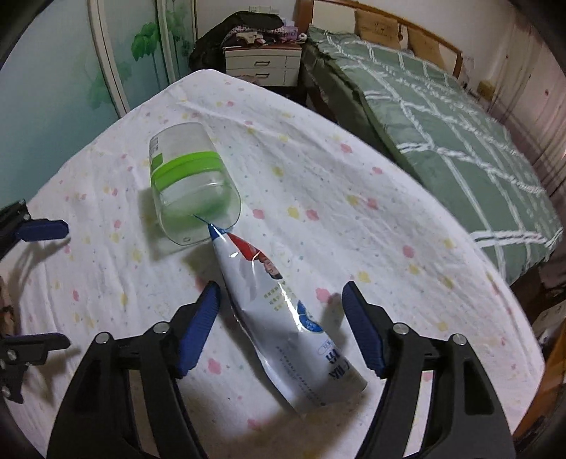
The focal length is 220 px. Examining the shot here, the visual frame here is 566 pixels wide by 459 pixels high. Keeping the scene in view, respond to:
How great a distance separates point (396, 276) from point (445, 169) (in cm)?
57.7

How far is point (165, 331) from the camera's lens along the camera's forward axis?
69 millimetres

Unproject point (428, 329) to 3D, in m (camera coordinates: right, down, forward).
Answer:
(0.099, 0.066, 0.109)

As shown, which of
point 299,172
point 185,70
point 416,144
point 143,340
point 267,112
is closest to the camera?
point 143,340

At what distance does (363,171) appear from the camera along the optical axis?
0.491 feet

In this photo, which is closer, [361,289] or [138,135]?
[361,289]

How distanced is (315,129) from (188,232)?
0.132 m

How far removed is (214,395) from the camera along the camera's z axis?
0.296ft

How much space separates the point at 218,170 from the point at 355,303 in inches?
3.81

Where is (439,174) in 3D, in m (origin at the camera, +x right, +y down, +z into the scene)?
(0.433, -0.153, 0.464)

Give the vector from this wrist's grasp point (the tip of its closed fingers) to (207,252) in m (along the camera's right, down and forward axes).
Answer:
(-0.047, -0.023, 0.003)

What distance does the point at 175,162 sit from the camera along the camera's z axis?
10.5cm

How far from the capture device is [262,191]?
6.17 inches

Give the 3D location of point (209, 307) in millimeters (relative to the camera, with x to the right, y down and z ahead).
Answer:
(-35, 38, 98)

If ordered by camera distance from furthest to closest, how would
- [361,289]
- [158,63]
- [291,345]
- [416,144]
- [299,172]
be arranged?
[158,63] → [416,144] → [299,172] → [361,289] → [291,345]

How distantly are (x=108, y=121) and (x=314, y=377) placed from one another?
3.057 feet

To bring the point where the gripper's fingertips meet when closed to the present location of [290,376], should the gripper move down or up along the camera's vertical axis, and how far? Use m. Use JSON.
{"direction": "down", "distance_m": 0.035}

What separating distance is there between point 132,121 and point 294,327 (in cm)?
29.6

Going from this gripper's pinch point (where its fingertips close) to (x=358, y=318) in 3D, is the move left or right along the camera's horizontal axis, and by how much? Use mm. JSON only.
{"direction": "right", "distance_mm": 35}

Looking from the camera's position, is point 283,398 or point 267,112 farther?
point 267,112

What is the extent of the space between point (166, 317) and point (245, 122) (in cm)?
17.4

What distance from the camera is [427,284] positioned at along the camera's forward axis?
119 mm

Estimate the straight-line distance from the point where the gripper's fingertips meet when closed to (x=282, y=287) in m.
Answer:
0.031

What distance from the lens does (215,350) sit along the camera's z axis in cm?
10.4

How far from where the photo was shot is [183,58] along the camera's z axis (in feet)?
3.781

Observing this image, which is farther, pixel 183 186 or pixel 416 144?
pixel 416 144

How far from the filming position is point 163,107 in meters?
0.214
